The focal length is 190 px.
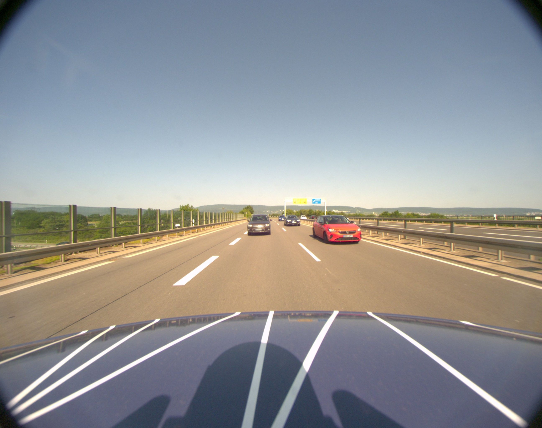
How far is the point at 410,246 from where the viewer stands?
8331 millimetres

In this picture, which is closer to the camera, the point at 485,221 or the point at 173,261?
the point at 173,261

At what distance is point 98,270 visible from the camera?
633 centimetres

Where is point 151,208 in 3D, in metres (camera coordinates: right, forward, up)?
(-42.35, 67.04, 2.79)

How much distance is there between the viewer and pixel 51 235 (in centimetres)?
719

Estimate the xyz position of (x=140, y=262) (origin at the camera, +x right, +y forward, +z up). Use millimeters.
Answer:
(-5087, 7340, -1776)

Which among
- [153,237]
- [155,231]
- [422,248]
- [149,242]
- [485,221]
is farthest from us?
[485,221]

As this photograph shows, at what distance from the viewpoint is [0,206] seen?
228 inches

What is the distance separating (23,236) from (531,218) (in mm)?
31263

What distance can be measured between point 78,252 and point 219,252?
488 centimetres

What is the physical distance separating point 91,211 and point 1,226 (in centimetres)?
296

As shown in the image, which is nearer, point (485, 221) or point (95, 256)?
point (95, 256)

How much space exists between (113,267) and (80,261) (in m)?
1.66

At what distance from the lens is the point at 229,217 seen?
39672 mm

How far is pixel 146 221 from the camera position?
12.7 meters

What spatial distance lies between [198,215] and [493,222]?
94.9 ft

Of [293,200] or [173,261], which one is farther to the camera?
[293,200]

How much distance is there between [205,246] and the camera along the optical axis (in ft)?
34.7

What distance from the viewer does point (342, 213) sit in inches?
2092

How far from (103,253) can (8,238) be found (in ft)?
9.82

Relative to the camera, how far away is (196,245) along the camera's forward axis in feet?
37.0

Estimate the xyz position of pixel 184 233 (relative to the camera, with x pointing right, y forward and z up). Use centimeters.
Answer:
(-726, 1572, -140)

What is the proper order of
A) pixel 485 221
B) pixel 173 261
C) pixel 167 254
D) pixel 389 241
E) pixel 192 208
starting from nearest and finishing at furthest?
pixel 173 261 → pixel 167 254 → pixel 389 241 → pixel 485 221 → pixel 192 208
